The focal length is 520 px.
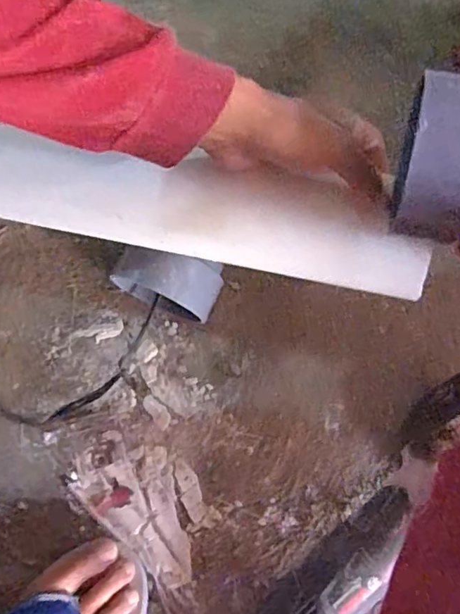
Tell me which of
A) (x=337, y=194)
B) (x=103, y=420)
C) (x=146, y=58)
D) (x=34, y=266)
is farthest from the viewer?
(x=34, y=266)

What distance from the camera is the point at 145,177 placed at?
1.249ft

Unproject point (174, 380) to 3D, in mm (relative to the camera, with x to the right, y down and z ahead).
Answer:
(-53, 72, 527)

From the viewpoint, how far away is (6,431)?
536 millimetres

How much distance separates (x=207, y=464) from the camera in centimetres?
49.9

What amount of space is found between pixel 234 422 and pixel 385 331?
0.558 feet

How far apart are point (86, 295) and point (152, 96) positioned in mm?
328

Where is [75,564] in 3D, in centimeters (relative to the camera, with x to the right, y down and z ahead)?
(-12.3, 20.7, 44.3)

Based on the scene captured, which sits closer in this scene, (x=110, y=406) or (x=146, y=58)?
(x=146, y=58)

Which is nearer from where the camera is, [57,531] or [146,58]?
[146,58]

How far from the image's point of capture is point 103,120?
11.35 inches

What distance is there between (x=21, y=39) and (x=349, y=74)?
1.537 ft

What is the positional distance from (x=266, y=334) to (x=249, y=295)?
4.4cm

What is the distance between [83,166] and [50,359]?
0.237 m

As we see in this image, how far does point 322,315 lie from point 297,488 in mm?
165

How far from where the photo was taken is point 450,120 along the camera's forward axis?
25.0 centimetres

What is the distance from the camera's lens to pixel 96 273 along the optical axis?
0.578 meters

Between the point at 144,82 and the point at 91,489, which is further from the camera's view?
the point at 91,489

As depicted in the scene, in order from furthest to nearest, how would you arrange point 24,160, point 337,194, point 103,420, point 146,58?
1. point 103,420
2. point 24,160
3. point 337,194
4. point 146,58

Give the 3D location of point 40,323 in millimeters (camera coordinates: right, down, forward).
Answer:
(-197, 16, 572)

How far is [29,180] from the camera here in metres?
0.407

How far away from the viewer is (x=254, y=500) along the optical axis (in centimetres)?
48.8

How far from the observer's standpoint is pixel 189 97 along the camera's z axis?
0.283m
